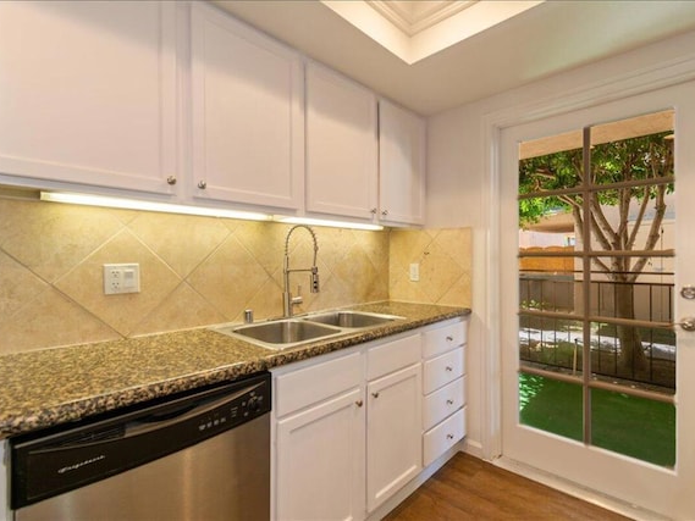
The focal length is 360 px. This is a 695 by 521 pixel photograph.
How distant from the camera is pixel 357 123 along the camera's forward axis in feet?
6.28

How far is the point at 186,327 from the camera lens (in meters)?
1.55

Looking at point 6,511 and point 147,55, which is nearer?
point 6,511

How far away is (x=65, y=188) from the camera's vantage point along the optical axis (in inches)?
42.0

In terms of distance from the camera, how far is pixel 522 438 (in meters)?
2.09

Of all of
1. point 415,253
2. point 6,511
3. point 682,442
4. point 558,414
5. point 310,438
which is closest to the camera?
point 6,511

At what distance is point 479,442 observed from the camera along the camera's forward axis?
2.19 metres

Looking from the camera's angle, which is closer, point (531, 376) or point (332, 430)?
point (332, 430)

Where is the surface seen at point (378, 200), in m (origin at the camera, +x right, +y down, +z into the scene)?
(0.18, -0.35, 2.05)

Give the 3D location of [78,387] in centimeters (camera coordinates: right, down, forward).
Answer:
(-67, 31, 89)

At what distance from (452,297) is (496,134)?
1.04 m

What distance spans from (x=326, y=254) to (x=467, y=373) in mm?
1162

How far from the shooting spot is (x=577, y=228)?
1928 millimetres

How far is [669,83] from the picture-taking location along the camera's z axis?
1.61 meters

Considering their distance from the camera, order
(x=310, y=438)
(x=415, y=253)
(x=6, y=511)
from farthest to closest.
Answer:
(x=415, y=253) > (x=310, y=438) > (x=6, y=511)

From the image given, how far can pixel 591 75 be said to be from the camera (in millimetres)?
1803

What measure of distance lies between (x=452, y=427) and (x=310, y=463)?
110cm

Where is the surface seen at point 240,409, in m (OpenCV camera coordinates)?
(-0.32, 0.45, 1.08)

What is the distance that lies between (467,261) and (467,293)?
0.20 meters

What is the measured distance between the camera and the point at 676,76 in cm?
158

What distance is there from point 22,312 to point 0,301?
0.22 feet

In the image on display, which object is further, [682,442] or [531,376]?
[531,376]

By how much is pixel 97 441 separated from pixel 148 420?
0.36 ft
